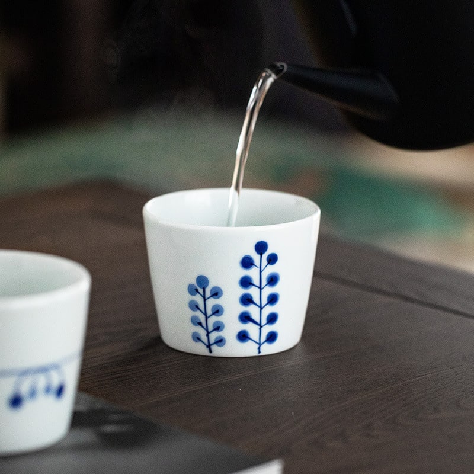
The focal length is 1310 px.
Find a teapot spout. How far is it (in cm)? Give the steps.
Location: (344, 87)
Edge pixels: (268, 66), (399, 104)
Size in the image = √((399 − 268)² + (104 − 66)²) = 136 px
Actual size ≈ 6.9 cm
Depth = focal length × actual size / size in the image = 1310 × 6.9 / 136 = 66.5 cm
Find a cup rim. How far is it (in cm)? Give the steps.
Location: (226, 228)
Edge pixels: (143, 214), (320, 210)
Size in the image = √((320 − 143)² + (214 − 210)²) = 177 px
Actual size ≈ 8.4 cm
Depth = focal length × actual size / size in the image = 1310 × 8.4 / 177 = 62.2 cm
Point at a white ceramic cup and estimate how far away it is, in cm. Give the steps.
Location: (231, 270)
Edge pixels: (147, 240), (308, 296)
Size in the image = √((308 − 147)² + (296 − 240)²) = 170 px
Actual size ≈ 8.1 cm
Depth = focal length × actual size / size in the image = 1310 × 8.1 / 170 = 62.4 cm
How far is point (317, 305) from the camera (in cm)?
70.9
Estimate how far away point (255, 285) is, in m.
0.617
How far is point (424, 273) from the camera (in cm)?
76.6
